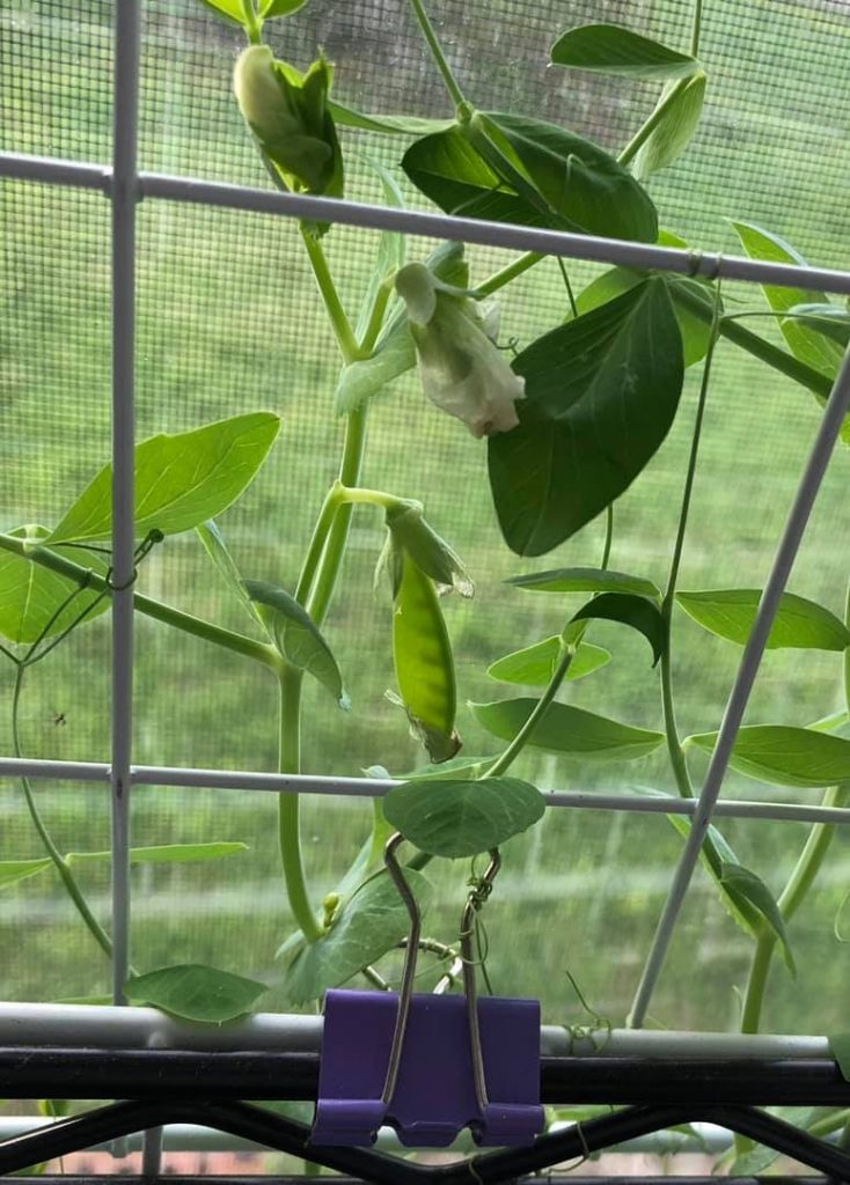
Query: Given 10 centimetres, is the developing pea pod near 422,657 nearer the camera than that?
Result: no
